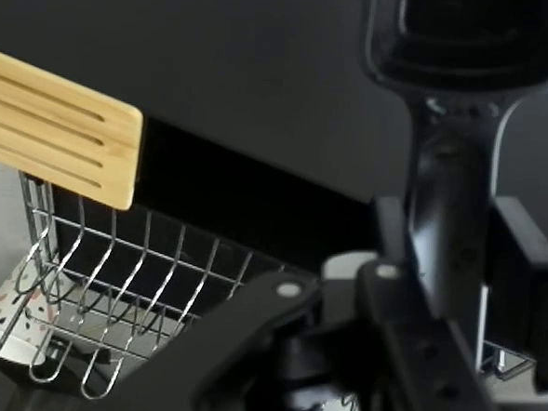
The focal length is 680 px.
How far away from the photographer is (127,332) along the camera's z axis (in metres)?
0.680

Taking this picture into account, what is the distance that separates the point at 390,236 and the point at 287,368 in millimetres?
39

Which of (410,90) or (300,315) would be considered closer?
(300,315)

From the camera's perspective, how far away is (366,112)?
241 mm

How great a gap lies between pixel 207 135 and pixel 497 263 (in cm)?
10.4

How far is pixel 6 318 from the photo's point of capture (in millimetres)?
724

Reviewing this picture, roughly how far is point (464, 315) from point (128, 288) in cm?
47.3

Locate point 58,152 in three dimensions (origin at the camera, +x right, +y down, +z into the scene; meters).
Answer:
(-0.076, -0.019, 0.246)

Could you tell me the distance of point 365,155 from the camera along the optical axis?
231 mm

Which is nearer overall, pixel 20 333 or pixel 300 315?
pixel 300 315

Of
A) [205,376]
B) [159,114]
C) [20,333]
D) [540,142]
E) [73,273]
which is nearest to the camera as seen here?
[205,376]

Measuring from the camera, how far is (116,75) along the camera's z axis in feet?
0.728

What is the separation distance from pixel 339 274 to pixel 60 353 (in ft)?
2.733

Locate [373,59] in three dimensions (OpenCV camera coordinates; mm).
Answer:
(21, -31, 142)

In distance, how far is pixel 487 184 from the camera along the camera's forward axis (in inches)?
5.89

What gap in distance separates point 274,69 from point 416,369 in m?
0.166

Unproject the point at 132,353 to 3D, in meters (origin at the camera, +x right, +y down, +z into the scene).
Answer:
(-0.132, 0.140, 0.663)

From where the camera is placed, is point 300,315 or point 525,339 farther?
point 525,339

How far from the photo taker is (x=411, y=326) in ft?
0.333

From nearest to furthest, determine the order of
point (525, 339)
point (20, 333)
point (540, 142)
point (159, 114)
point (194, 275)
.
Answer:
point (525, 339) → point (159, 114) → point (540, 142) → point (194, 275) → point (20, 333)

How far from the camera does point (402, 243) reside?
0.140m

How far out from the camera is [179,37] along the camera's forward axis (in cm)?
23.8

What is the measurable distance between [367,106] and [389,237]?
0.110 metres
